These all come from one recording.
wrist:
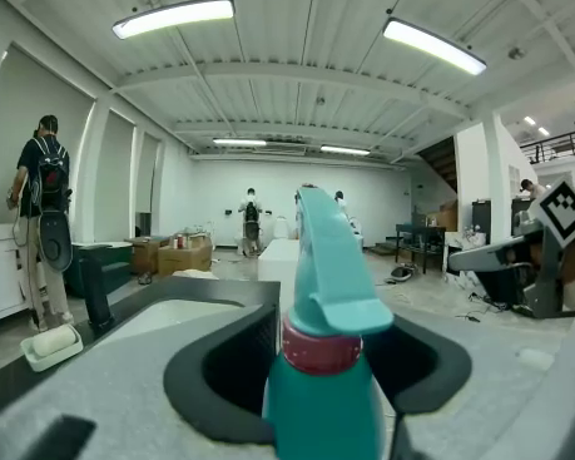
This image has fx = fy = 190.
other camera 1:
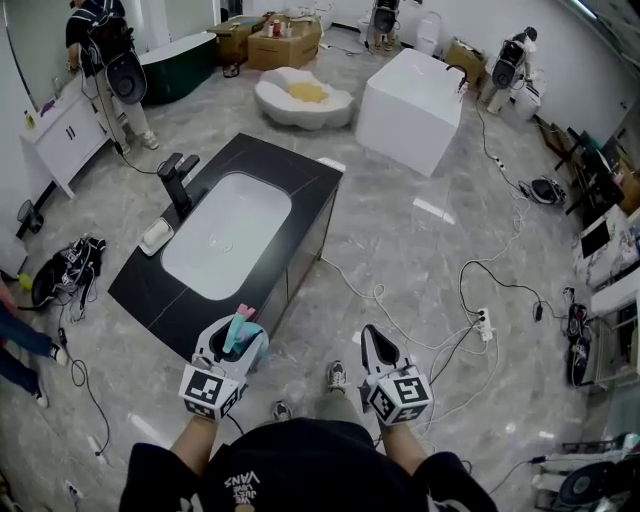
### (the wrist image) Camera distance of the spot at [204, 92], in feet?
Somewhere near 8.4 feet.

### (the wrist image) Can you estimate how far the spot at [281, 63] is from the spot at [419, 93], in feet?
I'd say 6.5 feet.

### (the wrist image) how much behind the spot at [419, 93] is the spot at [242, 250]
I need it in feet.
The gap is 8.8 feet.

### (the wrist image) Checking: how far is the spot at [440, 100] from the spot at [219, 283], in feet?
Estimated: 11.5 feet.

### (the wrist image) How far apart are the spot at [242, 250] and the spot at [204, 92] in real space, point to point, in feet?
My estimate is 11.0 feet.

